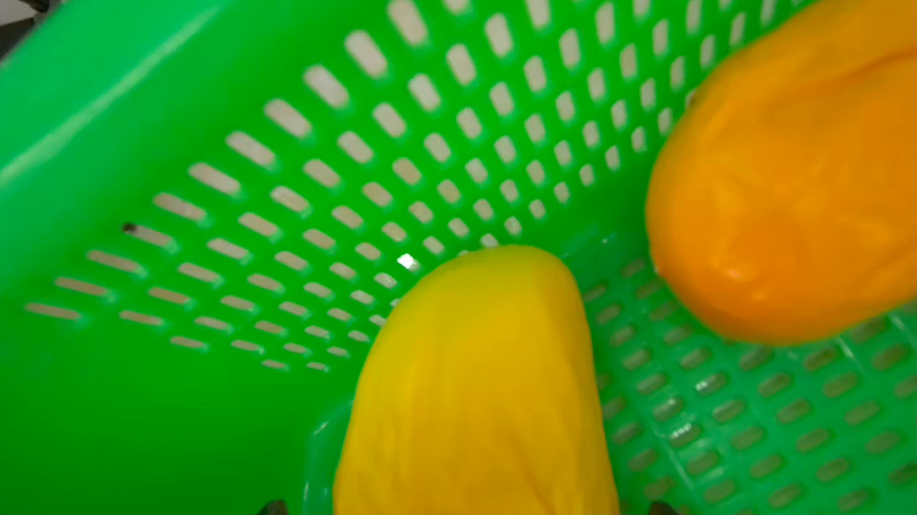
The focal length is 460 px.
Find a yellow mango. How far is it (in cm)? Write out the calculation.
Location: (473, 378)
Opposite edges: (333, 497), (612, 471)
Apparent size = √((612 - 333)² + (497 - 471)²) = 280 px
True size ≈ 5.4 cm
Depth = focal length · true size / apparent size = 460 · 5.4 / 280 = 8.9 cm
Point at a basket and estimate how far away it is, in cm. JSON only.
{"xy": [189, 130], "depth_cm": 6.1}
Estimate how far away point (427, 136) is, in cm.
8.0
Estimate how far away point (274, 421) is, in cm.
12.0
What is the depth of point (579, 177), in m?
0.104
